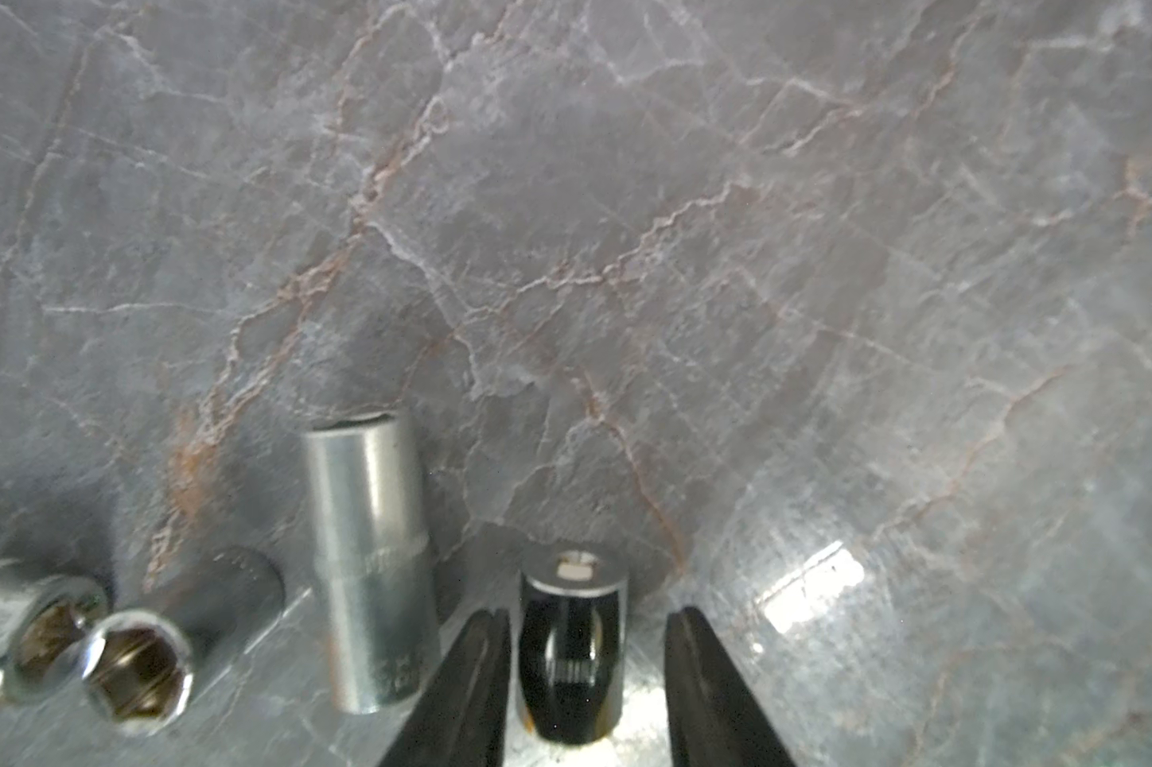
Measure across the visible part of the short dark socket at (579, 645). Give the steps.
Actual span: about 1.8 cm
Edges: (518, 643), (624, 648)
Span in pixels = sqrt((624 - 518)^2 + (648 - 643)^2) = 106 px
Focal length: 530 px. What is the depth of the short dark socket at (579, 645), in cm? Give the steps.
Depth = focal length * actual span / span in pixels = 530 * 1.8 / 106 = 9.0 cm
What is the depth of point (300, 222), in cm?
10.9
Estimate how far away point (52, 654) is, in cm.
10.1
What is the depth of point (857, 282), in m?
0.105
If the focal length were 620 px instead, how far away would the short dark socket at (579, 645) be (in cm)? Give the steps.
Depth = focal length * actual span / span in pixels = 620 * 1.8 / 106 = 10.5 cm
